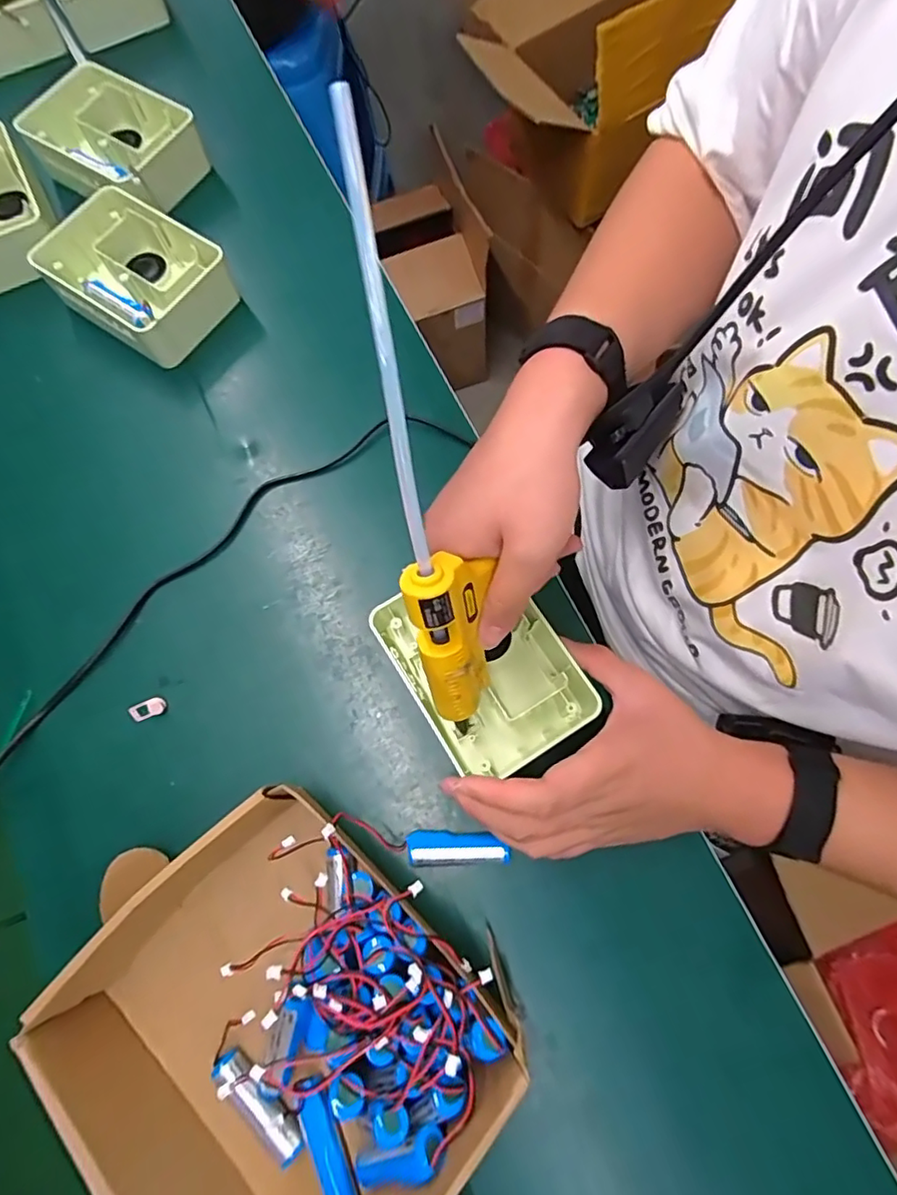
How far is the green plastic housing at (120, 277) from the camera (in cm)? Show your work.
Edges: (59, 223), (218, 325)
Real size: about 16.8 cm
Size in pixels = sqrt((218 - 59)^2 + (325 - 223)^2) = 189 px
Focal length: about 570 px
Depth = focal length * real size / size in pixels = 570 * 16.8 / 189 = 50.7 cm
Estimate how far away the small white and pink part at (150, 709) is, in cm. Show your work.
Edges: (129, 716), (167, 703)
Real size: about 2.9 cm
Size in pixels = sqrt((167 - 129)^2 + (716 - 703)^2) = 40 px
Depth = focal length * real size / size in pixels = 570 * 2.9 / 40 = 41.3 cm
